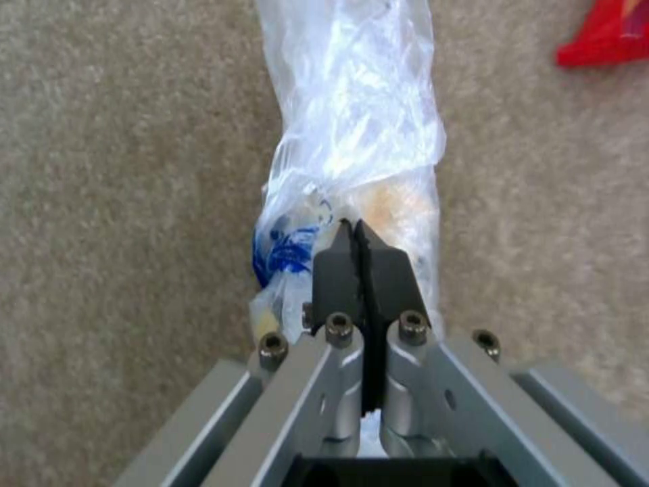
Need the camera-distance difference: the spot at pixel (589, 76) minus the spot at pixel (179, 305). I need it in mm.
38 mm
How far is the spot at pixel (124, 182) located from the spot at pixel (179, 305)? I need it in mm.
57 mm
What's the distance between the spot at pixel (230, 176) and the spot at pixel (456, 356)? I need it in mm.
137 mm
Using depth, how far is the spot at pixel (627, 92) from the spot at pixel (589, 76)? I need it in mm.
26 mm
